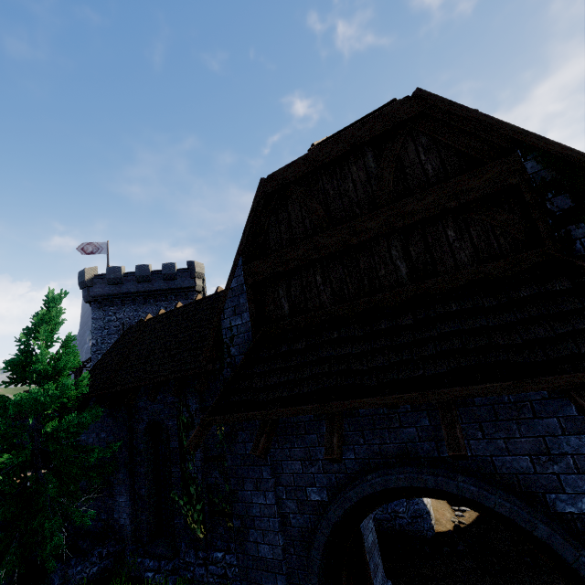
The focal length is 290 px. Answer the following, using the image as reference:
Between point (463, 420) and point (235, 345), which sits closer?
point (463, 420)

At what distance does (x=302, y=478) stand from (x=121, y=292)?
98.7ft

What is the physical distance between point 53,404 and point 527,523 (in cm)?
1219

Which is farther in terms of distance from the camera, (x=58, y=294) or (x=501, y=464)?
(x=58, y=294)

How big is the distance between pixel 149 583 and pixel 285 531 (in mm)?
8231

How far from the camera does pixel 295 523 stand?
447 centimetres

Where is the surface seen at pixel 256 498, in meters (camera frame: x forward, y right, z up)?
(4.82, -0.60, -3.40)

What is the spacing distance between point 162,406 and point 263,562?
755cm

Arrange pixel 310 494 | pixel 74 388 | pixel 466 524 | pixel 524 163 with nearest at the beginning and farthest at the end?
pixel 524 163, pixel 310 494, pixel 74 388, pixel 466 524

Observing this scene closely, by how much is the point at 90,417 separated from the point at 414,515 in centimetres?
1183

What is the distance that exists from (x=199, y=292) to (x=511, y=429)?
31091 millimetres

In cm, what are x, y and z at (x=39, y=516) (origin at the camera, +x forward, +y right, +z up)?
(819, -707, -628)

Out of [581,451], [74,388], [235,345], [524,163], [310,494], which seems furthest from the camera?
[74,388]

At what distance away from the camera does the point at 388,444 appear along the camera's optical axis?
397 cm

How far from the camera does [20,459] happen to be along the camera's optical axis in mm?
8930

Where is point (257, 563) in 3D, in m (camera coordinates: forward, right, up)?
(4.65, -0.56, -4.31)

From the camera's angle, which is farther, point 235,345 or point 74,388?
point 74,388

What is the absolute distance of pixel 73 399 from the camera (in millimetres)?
10344

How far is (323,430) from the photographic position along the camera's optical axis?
4.46 metres

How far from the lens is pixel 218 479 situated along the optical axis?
902 centimetres

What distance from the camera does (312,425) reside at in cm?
456

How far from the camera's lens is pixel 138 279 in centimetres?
2950

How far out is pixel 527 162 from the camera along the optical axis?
141 inches
